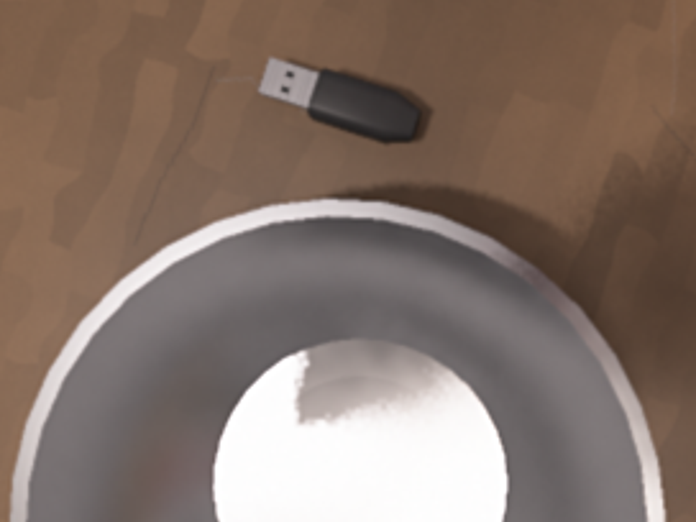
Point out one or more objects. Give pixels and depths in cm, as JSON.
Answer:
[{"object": "plug", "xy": [344, 101], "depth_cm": 19.8}]

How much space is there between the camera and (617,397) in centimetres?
16.3

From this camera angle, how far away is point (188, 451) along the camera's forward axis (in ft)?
0.674

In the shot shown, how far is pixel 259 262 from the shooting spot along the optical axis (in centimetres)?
18.7

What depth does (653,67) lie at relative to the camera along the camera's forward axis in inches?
7.80
